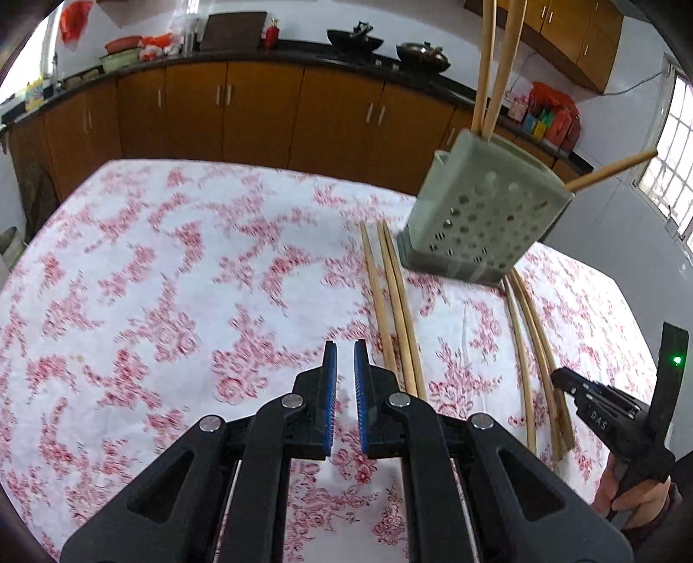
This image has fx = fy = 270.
The distance from the camera to the point at (433, 311) is 0.224 metres.
The point at (312, 359) appears at a camera distance of 0.170 metres.
The z-distance from the camera to the point at (189, 134) is 1.089 metres.
